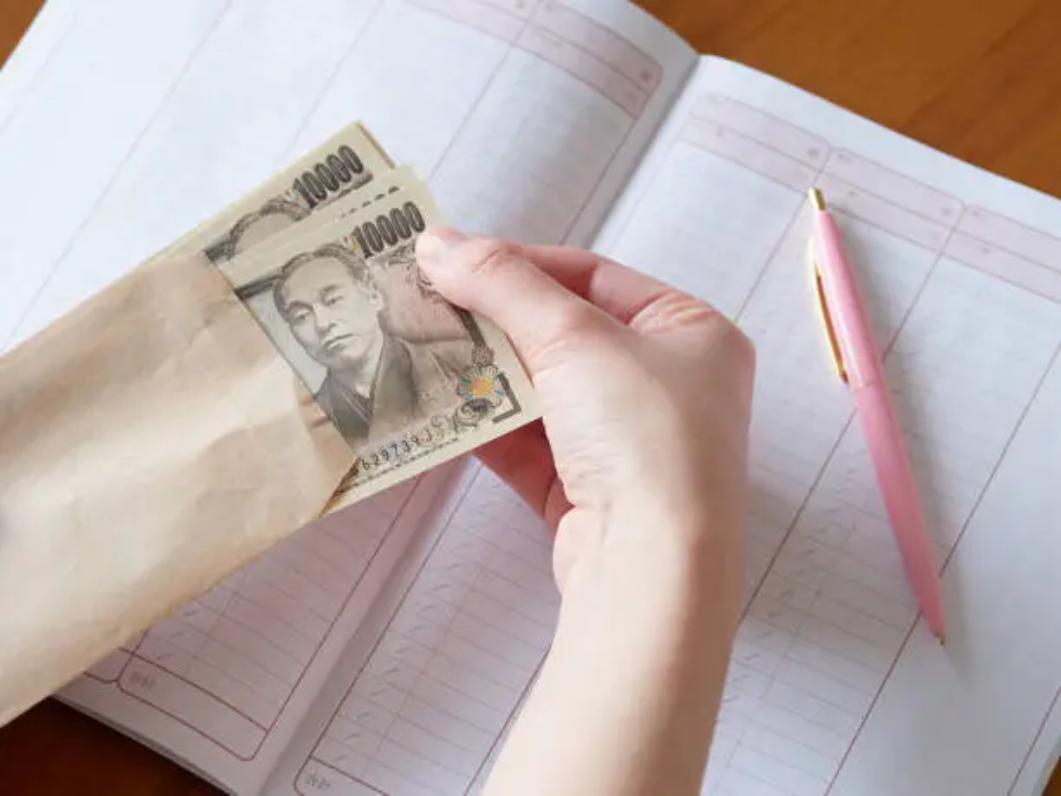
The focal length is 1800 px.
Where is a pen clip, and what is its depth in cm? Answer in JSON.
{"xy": [827, 318], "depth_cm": 52.6}
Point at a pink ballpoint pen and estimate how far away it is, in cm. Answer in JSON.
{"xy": [872, 410], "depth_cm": 51.1}
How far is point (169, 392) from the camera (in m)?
0.483
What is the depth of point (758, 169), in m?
0.535
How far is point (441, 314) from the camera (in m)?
0.487
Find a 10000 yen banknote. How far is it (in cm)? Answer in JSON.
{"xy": [384, 337], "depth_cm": 48.9}
